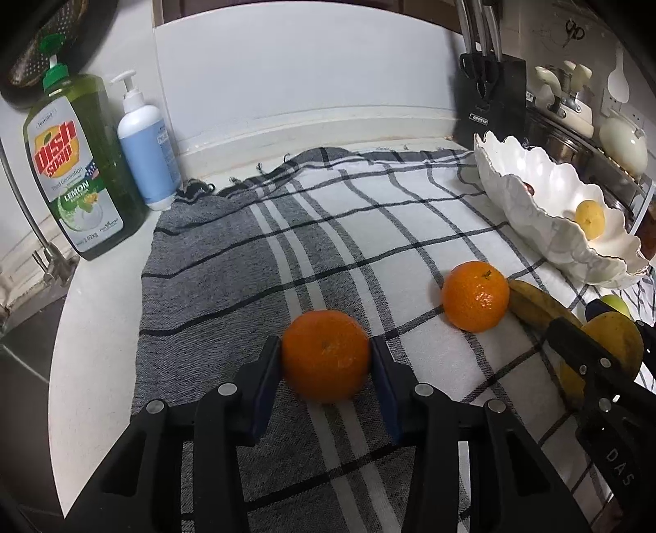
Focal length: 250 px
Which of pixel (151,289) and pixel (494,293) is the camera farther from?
Comparing pixel (151,289) with pixel (494,293), the object at greater depth is pixel (151,289).
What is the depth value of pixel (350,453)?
Seen from the camera, pixel (350,453) lies at a depth of 106 millimeters.
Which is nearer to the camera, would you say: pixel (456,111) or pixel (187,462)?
Of pixel (456,111) and pixel (187,462), nearest the camera position is pixel (187,462).
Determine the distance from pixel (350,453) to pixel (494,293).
Pixel (350,453) and pixel (494,293) sit about 122 millimeters from each other.
